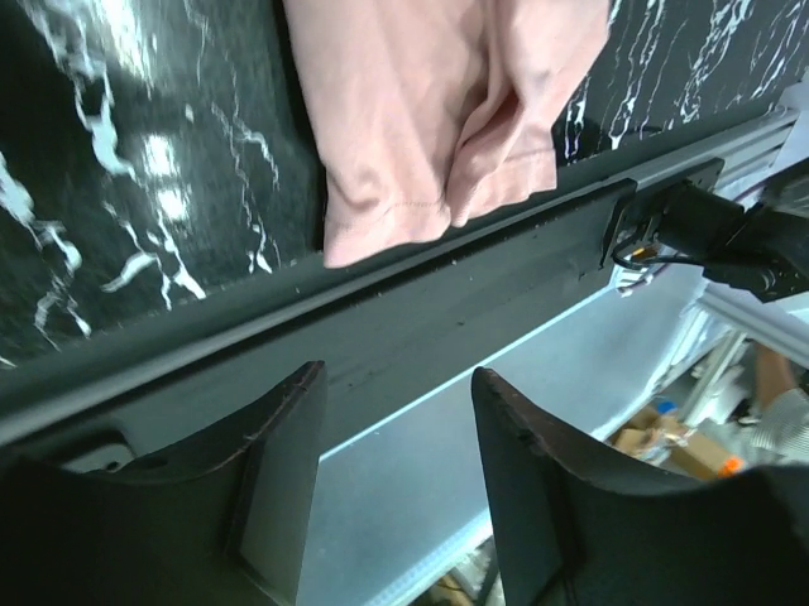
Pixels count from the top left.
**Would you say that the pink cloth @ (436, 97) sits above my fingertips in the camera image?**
yes

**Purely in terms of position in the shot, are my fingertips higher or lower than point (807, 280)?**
lower

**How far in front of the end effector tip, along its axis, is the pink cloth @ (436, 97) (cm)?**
15.2 cm

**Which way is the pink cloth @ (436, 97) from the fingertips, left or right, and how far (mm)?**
right by 16 mm

